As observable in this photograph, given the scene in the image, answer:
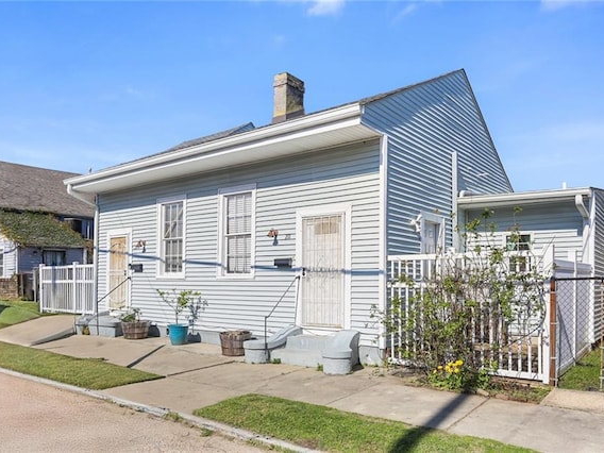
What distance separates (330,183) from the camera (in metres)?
9.33

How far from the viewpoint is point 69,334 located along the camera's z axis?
12.6 m

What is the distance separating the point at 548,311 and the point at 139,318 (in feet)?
31.3

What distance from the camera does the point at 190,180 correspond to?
11.8 metres

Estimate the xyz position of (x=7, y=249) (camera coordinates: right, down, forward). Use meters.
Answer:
(-13.75, 1.07, 23.49)

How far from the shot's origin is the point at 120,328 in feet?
40.1

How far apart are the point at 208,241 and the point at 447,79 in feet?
21.8

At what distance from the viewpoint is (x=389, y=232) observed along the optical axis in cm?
873

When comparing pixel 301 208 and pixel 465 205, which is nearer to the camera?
pixel 301 208

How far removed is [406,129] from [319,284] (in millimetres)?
3378

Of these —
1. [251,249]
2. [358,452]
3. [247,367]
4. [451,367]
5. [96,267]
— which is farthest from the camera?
[96,267]

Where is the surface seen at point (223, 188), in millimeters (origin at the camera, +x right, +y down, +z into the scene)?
(-1729, -836, 11117)

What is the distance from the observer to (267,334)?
9.99m

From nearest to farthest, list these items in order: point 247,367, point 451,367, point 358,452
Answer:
point 358,452 < point 451,367 < point 247,367

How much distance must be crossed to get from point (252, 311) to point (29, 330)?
6.30 metres

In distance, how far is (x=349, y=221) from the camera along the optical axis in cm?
902

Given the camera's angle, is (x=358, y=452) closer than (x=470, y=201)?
Yes

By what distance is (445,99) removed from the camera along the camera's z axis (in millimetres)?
11546

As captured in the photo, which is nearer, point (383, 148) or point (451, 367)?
point (451, 367)

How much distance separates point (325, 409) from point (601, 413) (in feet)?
10.0

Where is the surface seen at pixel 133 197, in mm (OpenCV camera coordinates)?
(-4448, -773, 13258)

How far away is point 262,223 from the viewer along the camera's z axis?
408 inches

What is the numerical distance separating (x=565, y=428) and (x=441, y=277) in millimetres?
2594
